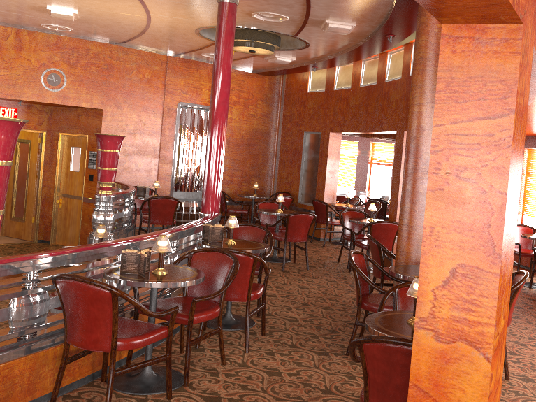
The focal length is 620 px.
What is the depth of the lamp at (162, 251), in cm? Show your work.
Endpoints: (166, 234), (156, 276)
Physical size ≈ 28.0 cm
Size in pixels = √((166 - 156)² + (276 - 234)²) = 43 px
Depth = focal length · physical size / size in pixels = 620 · 28.0 / 43 = 403.7 cm
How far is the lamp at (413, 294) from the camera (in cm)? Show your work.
Endpoints: (415, 276), (410, 324)
Physical size ≈ 26.0 cm
Size in pixels = √((415 - 410)² + (324 - 276)²) = 48 px
Depth = focal length · physical size / size in pixels = 620 · 26.0 / 48 = 335.8 cm
